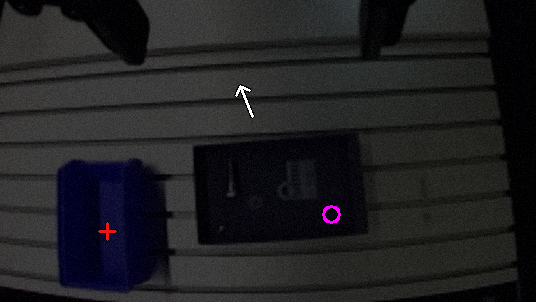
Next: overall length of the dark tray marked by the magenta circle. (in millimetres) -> Maybe 209 millimetres.
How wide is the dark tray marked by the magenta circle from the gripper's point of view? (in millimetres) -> I'd say 128 millimetres.
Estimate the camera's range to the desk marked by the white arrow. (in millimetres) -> About 589 millimetres.
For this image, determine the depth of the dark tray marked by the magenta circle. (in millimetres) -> I'd estimate 542 millimetres.
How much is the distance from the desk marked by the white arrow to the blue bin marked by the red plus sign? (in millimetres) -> Straight line: 276 millimetres.
